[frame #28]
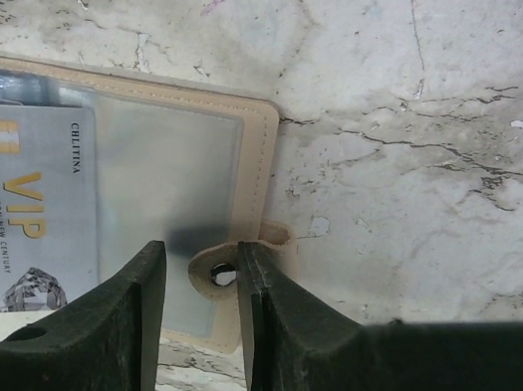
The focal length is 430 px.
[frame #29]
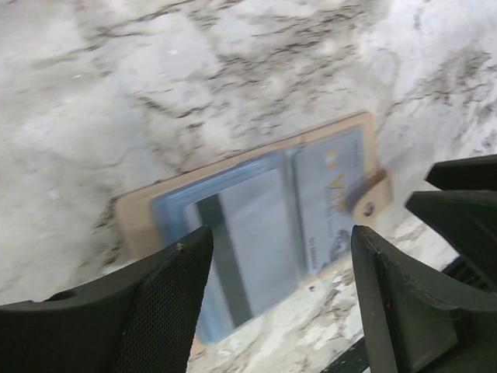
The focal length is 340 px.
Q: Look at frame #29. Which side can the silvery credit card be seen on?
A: Right
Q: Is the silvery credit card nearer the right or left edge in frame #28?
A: Left
